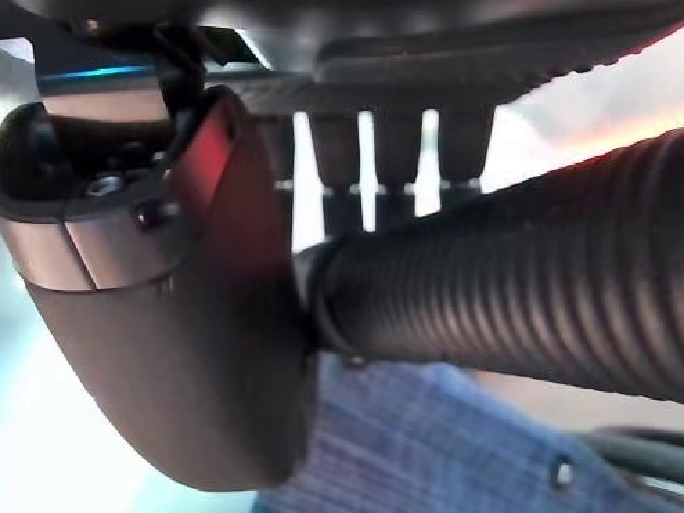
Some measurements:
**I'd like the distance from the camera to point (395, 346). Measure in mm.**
Approximately 85 mm.

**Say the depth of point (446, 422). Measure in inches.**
Roughly 7.2 in from the viewpoint.

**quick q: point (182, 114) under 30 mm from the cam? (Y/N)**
N

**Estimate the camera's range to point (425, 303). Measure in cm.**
The camera is 7.4 cm from point (425, 303).

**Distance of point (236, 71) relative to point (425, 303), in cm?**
Approximately 5.2 cm.

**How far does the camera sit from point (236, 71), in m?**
Point (236, 71) sits about 0.071 m away.

